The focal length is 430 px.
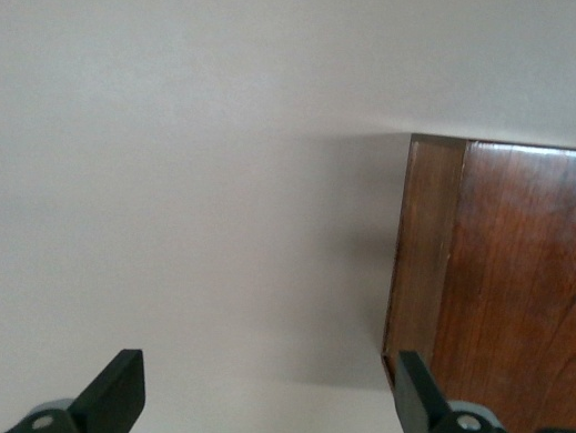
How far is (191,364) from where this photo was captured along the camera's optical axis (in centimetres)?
68.8

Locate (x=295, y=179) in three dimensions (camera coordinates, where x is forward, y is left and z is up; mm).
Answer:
(620, -11, 54)

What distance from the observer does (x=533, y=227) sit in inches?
16.03

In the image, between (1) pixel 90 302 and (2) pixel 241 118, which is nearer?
(2) pixel 241 118

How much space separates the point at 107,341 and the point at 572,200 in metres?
0.660

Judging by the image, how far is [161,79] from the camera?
0.598m

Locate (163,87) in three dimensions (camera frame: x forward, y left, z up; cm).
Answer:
(60.0, 17.3, 18.1)

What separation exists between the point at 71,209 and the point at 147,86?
0.708 ft

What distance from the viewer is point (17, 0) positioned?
0.583 m

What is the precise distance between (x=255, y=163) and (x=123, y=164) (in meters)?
0.192

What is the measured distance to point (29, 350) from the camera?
0.692 meters

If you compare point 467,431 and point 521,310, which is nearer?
point 467,431

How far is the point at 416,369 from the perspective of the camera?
0.441ft

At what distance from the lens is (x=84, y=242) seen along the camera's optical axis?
2.138ft

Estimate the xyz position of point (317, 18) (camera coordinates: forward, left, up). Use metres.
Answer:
(0.573, -0.040, 0.267)

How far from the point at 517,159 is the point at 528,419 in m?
0.277

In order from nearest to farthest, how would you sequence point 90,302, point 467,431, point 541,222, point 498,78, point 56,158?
point 467,431 → point 541,222 → point 498,78 → point 56,158 → point 90,302

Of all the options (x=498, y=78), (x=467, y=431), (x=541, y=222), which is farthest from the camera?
(x=498, y=78)

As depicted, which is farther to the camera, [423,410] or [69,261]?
[69,261]

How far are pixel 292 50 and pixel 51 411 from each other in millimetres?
543

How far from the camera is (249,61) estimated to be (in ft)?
1.930

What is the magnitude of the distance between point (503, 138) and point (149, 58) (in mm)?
507

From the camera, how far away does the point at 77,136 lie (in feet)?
2.029
